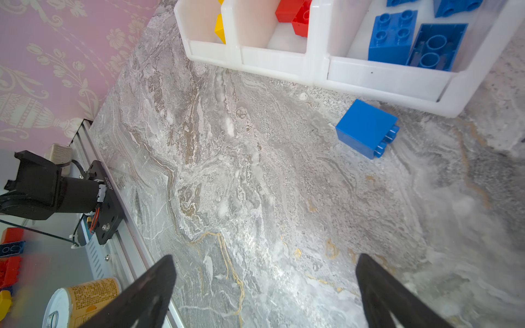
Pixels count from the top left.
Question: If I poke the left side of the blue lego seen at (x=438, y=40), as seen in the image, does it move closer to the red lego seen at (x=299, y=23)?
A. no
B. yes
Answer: A. no

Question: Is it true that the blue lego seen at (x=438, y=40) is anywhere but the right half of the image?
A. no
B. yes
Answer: A. no

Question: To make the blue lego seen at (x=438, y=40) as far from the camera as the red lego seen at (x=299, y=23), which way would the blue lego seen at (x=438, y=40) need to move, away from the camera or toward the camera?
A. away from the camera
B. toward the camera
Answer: A. away from the camera

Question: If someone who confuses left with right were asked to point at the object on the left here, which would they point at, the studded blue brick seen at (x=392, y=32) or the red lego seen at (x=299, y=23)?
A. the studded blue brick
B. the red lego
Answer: A. the studded blue brick

